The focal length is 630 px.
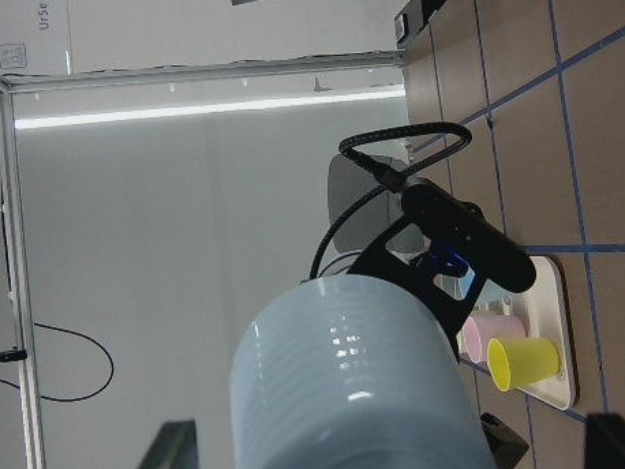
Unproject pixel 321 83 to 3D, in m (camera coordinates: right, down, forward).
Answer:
(0.031, -0.530, 2.207)

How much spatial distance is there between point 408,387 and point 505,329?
0.892m

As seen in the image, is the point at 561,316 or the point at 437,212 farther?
the point at 561,316

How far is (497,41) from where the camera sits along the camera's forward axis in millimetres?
991

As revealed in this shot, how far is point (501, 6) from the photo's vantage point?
0.964m

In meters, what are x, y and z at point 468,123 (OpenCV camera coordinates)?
(0.289, -0.205, 1.153)

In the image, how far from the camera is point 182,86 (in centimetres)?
154.2

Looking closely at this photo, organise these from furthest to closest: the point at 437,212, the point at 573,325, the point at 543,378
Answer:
the point at 543,378 → the point at 573,325 → the point at 437,212

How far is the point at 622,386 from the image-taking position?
2.509 ft

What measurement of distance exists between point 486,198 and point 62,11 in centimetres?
214.9

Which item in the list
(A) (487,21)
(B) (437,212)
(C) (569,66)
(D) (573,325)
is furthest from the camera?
(A) (487,21)

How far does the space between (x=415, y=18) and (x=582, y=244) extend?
0.771 meters

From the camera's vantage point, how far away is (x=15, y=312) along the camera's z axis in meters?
1.393

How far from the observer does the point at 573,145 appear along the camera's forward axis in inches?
31.78

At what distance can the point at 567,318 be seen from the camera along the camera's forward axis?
0.880 meters

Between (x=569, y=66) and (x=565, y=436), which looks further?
(x=565, y=436)

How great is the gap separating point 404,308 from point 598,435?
0.296ft

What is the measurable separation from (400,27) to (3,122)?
0.933m

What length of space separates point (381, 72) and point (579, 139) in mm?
817

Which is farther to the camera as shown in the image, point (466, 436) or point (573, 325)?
point (573, 325)

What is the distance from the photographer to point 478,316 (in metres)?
1.034

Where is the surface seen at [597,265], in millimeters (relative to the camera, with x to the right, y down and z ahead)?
(359, 39, 788)

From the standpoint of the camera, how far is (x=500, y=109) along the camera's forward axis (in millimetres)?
1015
